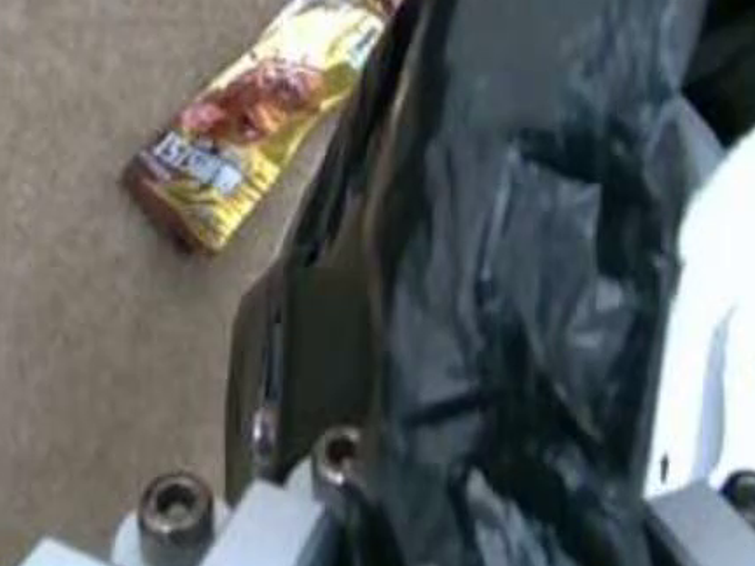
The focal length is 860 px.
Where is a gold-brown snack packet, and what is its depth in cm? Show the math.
Pixel: (256, 114)
Endpoints: (222, 72), (306, 140)
Size in pixels = sqrt((306 - 222)^2 + (140 - 72)^2) = 108 px
Actual size: about 6.8 cm
Distance from the camera = focal length * actual size / size in pixels = 860 * 6.8 / 108 = 54.1 cm
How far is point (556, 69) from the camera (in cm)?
7.7
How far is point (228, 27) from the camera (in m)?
0.59
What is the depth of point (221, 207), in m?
0.53
